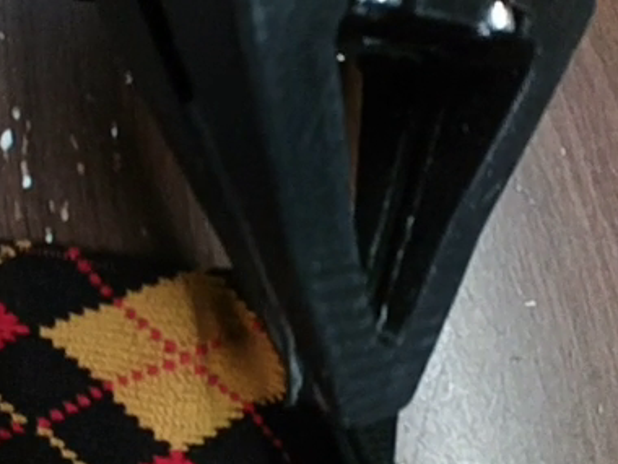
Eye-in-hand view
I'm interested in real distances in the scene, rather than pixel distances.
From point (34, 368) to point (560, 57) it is 11 centimetres.
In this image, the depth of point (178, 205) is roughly 11 centimetres.
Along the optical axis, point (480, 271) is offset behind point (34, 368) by 3 centimetres.
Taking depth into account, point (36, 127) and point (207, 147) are 7 centimetres apart.
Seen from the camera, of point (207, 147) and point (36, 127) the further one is point (36, 127).
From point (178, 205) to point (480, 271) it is 7 centimetres.
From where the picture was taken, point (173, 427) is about 10 centimetres away.
